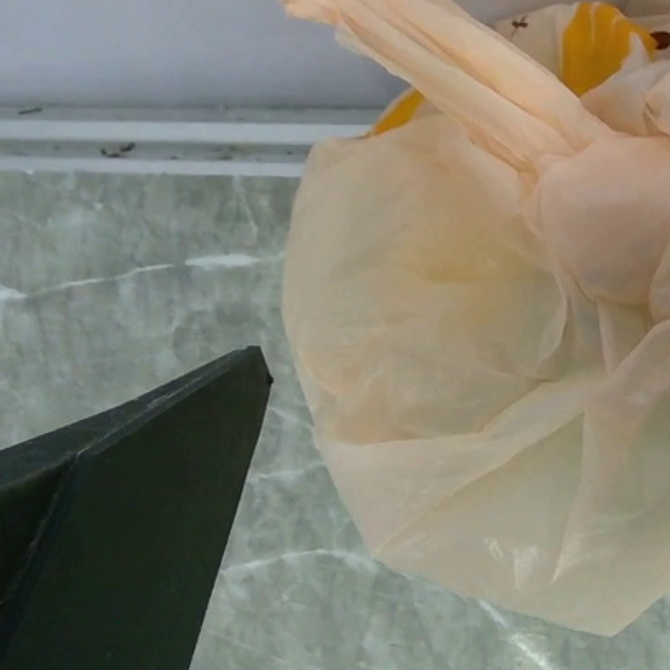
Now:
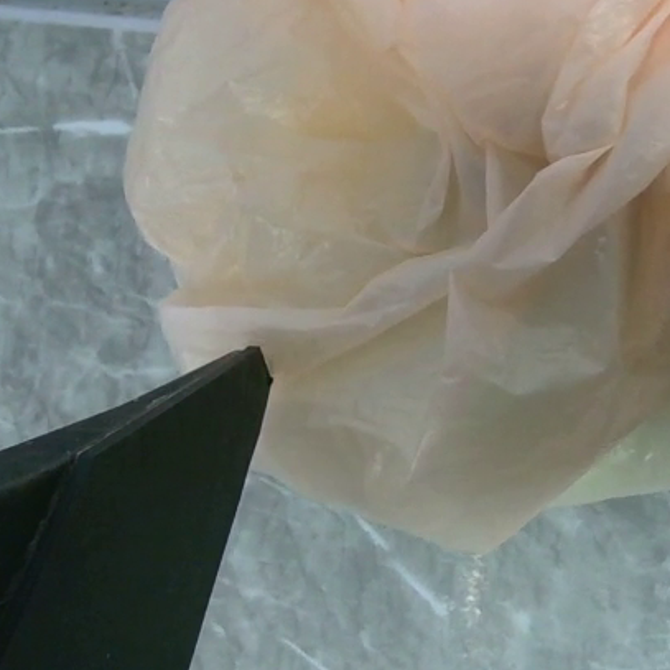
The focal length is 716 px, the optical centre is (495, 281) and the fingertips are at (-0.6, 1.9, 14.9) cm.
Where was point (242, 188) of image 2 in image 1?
[390, 329]
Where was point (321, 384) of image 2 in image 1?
[467, 500]
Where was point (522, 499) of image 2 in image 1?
[649, 588]
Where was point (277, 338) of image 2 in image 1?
[426, 464]
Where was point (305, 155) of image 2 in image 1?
[439, 299]
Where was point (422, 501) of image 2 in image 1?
[558, 593]
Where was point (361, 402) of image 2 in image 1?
[503, 514]
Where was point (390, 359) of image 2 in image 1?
[528, 476]
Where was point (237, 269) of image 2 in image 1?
[387, 400]
